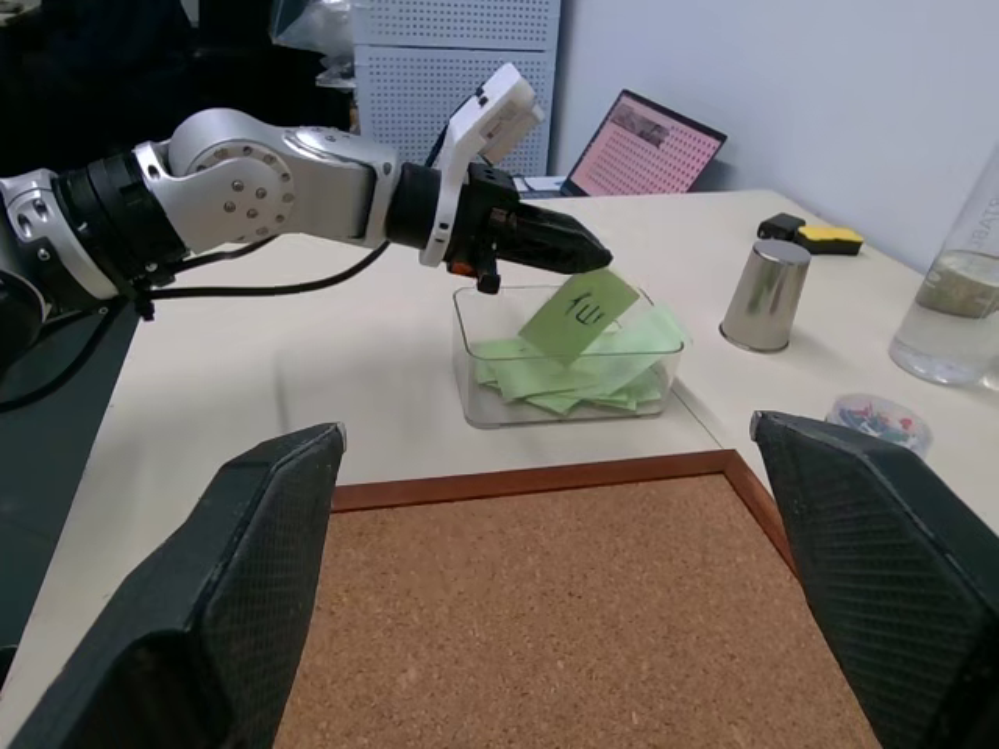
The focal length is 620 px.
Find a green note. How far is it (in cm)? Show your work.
Pixel: (590, 300)
Endpoints: (541, 350), (615, 276)
Size in the image = √((615 - 541)² + (350 - 276)²) = 105 px
True size ≈ 7.2 cm
Depth = focal length · true size / size in the image = 620 · 7.2 / 105 = 42.5 cm
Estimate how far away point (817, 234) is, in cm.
69.8
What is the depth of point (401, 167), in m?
0.338
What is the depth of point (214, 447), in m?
0.380
